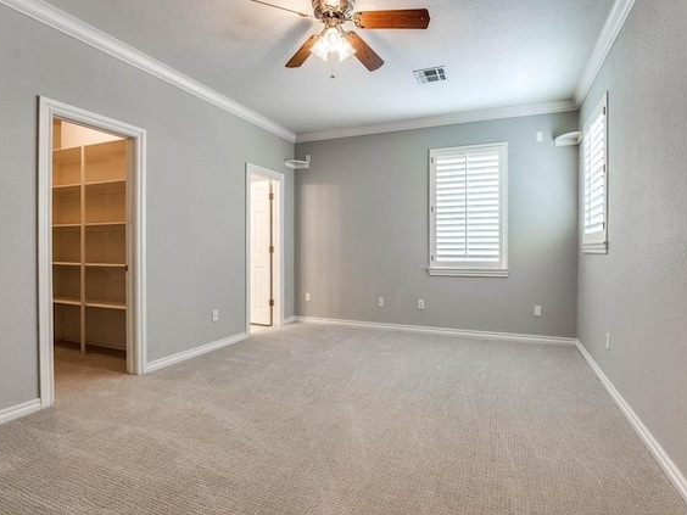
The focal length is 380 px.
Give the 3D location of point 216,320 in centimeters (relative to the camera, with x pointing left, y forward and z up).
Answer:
(141, 429, -71)

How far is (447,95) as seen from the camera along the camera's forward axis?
4.21m

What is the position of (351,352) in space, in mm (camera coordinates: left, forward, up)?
(-88, 4098, -1018)

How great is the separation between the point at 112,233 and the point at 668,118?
188 inches

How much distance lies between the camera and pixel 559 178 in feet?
14.4

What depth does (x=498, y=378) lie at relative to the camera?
3246 millimetres

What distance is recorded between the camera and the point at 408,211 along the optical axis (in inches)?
202

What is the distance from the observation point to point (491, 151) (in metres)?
4.69

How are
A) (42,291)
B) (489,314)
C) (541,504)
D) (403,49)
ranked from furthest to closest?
(489,314) → (403,49) → (42,291) → (541,504)

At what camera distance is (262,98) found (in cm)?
434

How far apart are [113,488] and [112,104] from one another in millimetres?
2827

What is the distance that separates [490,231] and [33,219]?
14.5ft

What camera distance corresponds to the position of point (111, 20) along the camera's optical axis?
9.37ft

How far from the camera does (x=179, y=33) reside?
302cm

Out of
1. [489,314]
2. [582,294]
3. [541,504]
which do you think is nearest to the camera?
[541,504]

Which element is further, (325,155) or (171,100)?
(325,155)

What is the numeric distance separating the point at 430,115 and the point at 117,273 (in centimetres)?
412

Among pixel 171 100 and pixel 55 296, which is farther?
pixel 55 296

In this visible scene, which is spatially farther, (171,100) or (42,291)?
(171,100)

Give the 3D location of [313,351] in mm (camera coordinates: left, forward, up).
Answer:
(319, 4142, -1014)

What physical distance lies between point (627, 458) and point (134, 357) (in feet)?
11.9

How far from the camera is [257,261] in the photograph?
5.70 metres

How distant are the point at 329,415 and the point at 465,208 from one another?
3242 mm
